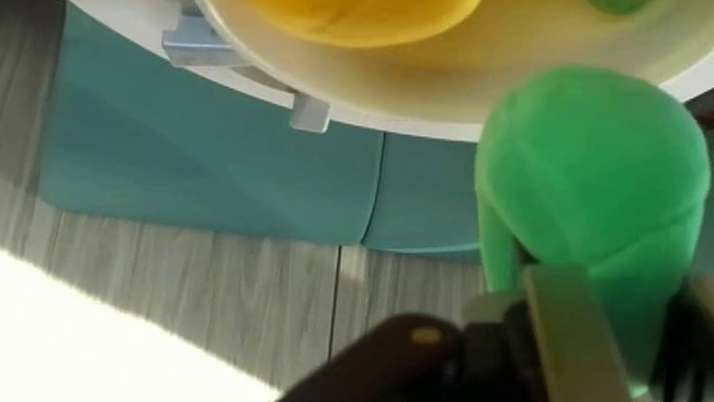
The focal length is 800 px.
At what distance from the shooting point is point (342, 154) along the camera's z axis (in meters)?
1.844

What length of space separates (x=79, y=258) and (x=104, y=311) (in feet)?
0.447

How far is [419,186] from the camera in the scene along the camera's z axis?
1.947 metres

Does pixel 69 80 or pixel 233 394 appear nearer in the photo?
pixel 69 80

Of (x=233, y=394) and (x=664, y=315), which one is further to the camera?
(x=233, y=394)

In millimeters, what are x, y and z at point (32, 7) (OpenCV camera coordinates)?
(-782, -474, 2040)

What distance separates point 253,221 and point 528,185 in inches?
72.44

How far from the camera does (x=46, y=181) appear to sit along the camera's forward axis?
186.8 centimetres

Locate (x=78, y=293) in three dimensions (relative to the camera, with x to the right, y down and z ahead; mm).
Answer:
(-628, 209, 1932)

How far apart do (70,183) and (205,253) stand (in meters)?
0.345

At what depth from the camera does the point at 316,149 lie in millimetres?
1827

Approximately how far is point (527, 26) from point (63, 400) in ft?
6.071

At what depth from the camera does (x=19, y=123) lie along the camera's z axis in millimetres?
1985

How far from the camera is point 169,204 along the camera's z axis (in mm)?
1901

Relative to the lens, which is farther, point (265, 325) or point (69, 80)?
point (265, 325)

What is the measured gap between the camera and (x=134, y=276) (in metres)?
1.964

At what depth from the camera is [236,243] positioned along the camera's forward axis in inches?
79.97
